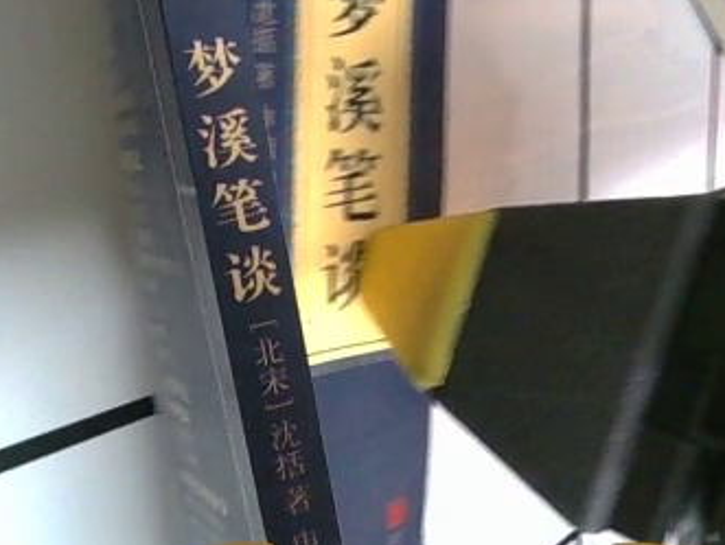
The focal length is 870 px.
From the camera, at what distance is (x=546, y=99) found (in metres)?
0.239

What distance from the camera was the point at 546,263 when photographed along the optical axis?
5.69 inches

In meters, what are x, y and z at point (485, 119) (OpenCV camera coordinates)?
(0.032, -0.039, 0.220)

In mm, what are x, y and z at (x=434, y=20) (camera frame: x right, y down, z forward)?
(16, -56, 190)

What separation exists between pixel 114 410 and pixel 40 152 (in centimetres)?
4.6

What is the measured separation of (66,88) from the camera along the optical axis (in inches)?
5.51

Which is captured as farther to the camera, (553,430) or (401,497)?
(401,497)

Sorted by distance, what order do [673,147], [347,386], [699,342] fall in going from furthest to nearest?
[673,147] > [347,386] > [699,342]

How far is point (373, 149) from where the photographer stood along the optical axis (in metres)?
0.181

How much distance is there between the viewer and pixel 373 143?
0.592 ft

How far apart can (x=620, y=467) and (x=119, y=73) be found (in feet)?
0.341

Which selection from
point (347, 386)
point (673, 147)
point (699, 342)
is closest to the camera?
point (699, 342)

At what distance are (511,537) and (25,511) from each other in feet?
0.513

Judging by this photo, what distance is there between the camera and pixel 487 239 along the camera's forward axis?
5.88 inches

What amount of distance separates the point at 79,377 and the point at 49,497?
0.067 feet

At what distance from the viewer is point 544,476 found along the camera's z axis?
143mm

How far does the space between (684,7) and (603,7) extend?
59mm

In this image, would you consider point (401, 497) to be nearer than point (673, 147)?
Yes

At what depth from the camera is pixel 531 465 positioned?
5.68 inches

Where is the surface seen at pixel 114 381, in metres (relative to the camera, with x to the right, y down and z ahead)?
(-0.043, 0.019, 0.154)

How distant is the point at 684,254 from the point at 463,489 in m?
0.120

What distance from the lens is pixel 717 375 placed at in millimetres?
138

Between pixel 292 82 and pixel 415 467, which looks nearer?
pixel 292 82
